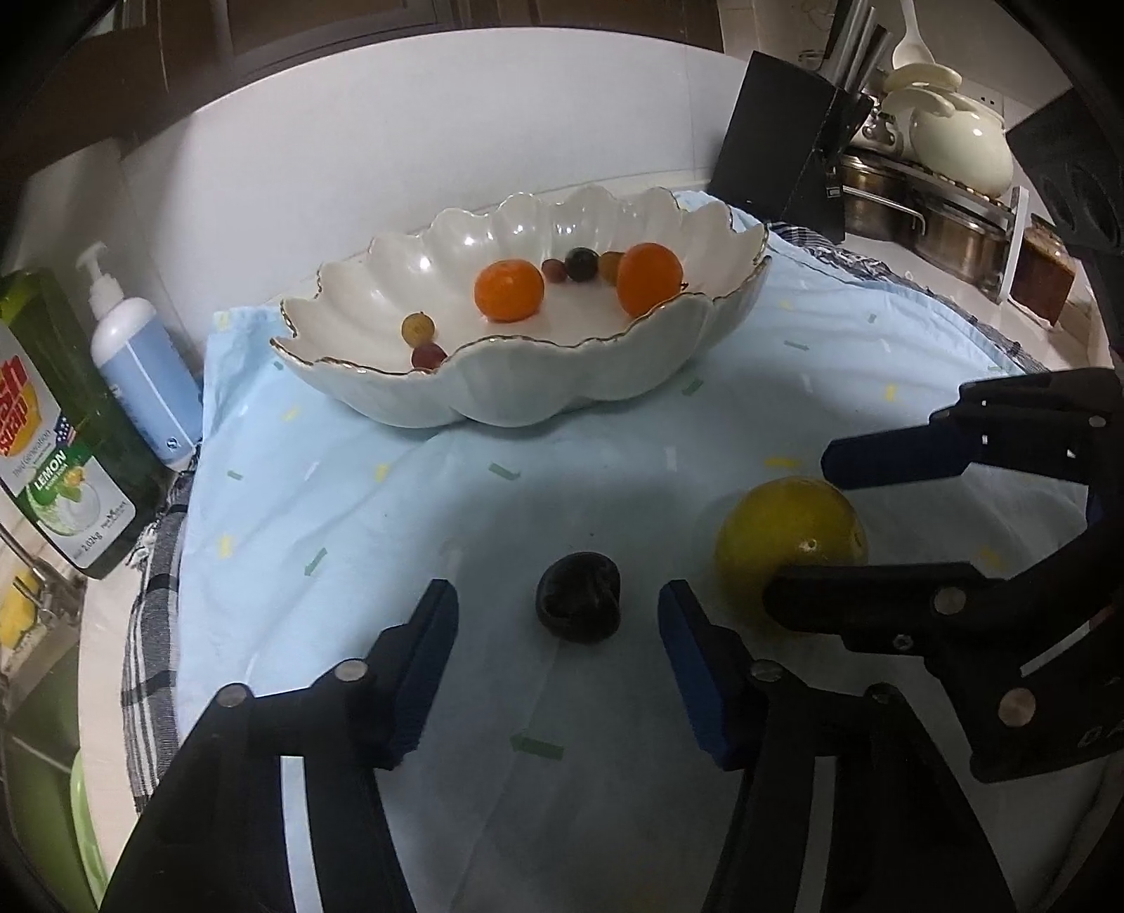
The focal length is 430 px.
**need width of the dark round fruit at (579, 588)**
2.5 centimeters

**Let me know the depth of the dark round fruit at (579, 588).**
12.2 centimeters

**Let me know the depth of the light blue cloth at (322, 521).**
17.3 centimeters

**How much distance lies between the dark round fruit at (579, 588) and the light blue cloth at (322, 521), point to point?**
12.4 centimeters

